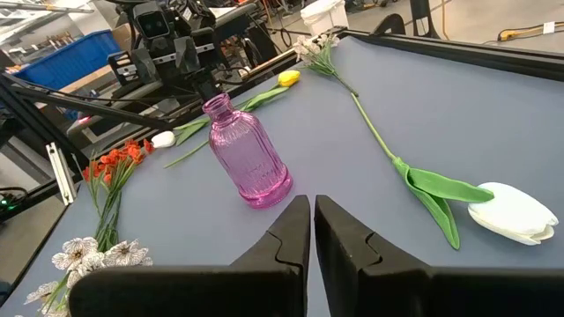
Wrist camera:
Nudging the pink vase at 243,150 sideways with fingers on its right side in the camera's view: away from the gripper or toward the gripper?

away from the gripper

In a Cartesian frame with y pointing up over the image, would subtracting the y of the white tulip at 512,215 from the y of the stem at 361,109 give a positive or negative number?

positive

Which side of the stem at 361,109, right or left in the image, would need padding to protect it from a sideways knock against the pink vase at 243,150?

left

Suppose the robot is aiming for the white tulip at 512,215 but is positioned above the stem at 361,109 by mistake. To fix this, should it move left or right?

right

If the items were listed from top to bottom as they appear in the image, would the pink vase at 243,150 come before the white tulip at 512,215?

yes

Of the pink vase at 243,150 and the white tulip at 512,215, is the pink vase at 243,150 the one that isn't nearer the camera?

yes

